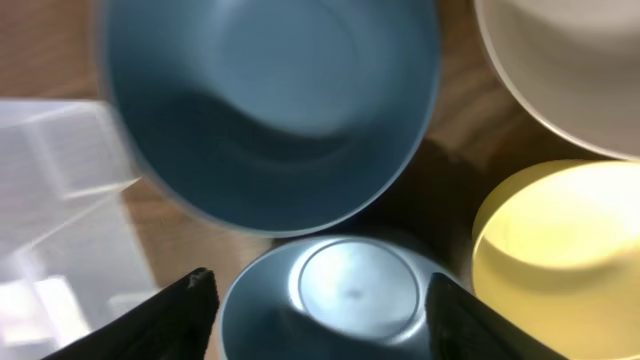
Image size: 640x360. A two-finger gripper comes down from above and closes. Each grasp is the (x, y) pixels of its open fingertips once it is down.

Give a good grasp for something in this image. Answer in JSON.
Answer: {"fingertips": [[480, 169], [517, 205]]}

